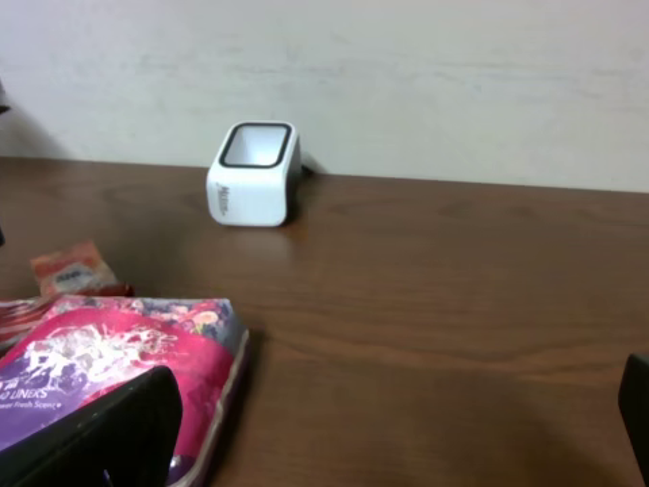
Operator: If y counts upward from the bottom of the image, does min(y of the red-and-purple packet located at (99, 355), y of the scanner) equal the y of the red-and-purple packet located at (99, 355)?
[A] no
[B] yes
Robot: [B]
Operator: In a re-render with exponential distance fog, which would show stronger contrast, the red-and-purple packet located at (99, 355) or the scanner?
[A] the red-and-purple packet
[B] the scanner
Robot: [A]
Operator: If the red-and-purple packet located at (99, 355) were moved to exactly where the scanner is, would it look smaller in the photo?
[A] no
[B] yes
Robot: [B]
